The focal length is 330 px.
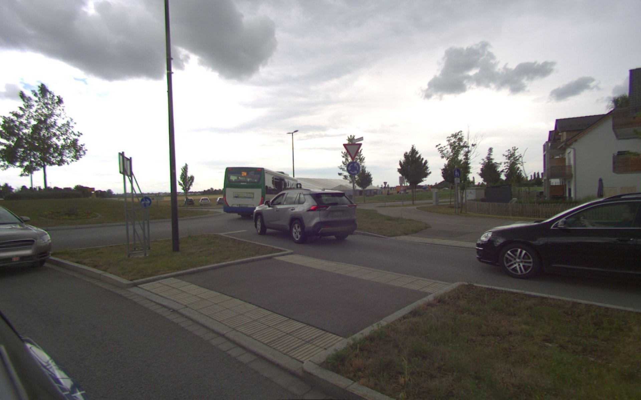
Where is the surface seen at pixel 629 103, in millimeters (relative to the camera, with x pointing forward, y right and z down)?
(22298, 20996, -6241)

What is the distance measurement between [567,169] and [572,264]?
3437 centimetres

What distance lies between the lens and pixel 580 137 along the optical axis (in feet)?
105

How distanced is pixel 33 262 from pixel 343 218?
743 cm

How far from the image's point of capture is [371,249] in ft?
29.1

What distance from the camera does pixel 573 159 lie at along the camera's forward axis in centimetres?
3224

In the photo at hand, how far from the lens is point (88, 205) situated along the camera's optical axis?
2104 centimetres

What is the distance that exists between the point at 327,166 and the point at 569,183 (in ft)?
111

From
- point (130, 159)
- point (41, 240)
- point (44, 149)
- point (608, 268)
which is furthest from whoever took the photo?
point (44, 149)

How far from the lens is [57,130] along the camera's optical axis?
22842 mm

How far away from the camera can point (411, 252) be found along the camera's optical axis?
8314mm

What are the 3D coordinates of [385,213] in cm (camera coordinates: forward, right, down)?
(2432, 511, 107)

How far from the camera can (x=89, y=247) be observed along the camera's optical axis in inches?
365

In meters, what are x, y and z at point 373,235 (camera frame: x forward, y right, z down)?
(11.64, 2.02, 1.26)

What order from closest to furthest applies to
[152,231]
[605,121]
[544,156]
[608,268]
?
[608,268]
[152,231]
[605,121]
[544,156]

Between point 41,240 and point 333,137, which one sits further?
point 333,137

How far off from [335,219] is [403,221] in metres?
8.66

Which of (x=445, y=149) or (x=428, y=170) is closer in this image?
(x=445, y=149)

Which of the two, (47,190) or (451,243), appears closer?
(451,243)

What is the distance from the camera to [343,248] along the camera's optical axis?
29.7 ft

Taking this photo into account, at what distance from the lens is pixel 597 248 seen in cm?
488

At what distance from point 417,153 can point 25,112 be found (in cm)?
3530

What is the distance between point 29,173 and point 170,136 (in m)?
20.0
